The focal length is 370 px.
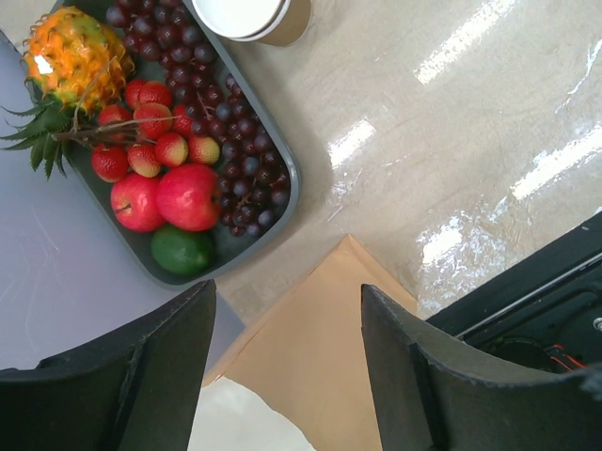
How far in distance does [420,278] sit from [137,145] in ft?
1.17

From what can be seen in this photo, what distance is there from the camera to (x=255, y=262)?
48.0cm

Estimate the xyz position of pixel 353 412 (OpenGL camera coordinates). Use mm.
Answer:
(28, -112, -221)

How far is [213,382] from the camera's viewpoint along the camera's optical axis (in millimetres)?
185

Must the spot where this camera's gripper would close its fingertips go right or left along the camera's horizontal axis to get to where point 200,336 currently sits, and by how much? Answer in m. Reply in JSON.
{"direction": "left", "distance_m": 0.028}

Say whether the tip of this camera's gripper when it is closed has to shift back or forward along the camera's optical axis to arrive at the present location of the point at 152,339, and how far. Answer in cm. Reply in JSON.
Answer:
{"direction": "back", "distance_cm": 6.3}

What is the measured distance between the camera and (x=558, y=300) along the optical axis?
36.4cm

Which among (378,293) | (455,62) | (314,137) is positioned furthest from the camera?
(314,137)

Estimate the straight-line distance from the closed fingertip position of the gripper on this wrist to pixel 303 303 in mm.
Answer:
125

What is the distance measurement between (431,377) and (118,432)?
60mm

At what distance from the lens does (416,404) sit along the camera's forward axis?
0.08 m

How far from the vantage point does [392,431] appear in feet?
0.31

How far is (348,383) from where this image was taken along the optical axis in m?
0.24

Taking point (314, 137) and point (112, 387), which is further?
point (314, 137)

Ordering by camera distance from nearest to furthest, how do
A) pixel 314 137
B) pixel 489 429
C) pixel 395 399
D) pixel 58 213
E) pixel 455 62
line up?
1. pixel 489 429
2. pixel 395 399
3. pixel 455 62
4. pixel 314 137
5. pixel 58 213

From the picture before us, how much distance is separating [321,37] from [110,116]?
25.1cm

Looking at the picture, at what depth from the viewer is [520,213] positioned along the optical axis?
360 mm

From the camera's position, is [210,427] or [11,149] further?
[11,149]

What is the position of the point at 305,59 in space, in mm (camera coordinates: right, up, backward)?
(-2, 182, -394)

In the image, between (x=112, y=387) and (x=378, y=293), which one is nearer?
(x=112, y=387)

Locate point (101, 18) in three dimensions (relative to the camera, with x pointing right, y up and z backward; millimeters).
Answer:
(-245, 251, -432)

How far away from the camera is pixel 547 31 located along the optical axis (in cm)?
31.8

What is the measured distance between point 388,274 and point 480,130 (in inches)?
6.96

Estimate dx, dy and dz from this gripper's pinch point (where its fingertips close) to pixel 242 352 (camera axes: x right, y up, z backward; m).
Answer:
(-0.027, -0.043, -0.051)

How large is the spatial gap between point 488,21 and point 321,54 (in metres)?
0.16

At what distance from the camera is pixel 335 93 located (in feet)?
1.29

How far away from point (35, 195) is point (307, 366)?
16.59 inches
